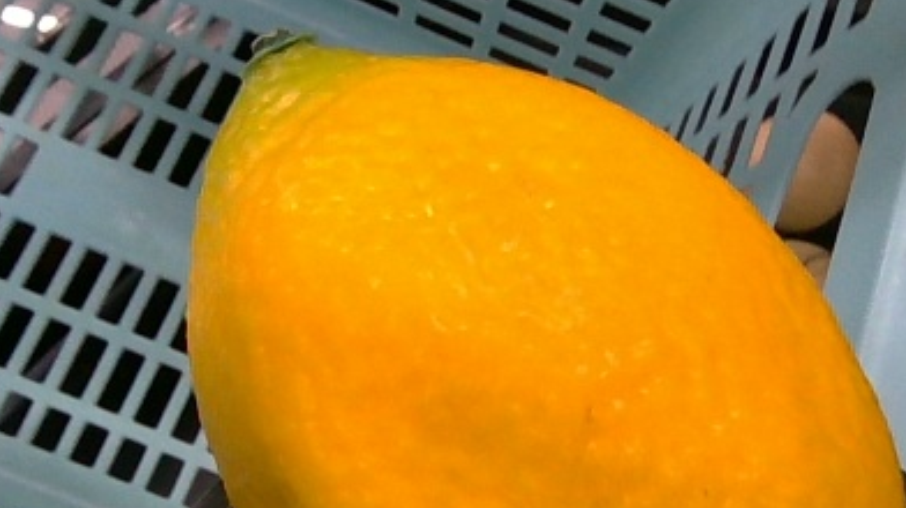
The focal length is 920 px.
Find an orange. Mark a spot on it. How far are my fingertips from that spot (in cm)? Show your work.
Where the fingertips would meet: at (557, 497), depth ≈ 10.0 cm
Orange: at (544, 423), depth ≈ 6.5 cm
Ahead = object depth - fingertip depth = 6.5 - 10.0 = -3.5 cm
Right of the fingertips ≈ -0.4 cm
Down from the fingertips ≈ -1.3 cm
Total distance = √(ahead² + right² + down²) = √((-3.5)² + (-0.4)² + (-1.3)²) = 3.8 cm
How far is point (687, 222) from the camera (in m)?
0.074
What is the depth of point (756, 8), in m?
0.254
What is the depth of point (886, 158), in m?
0.171
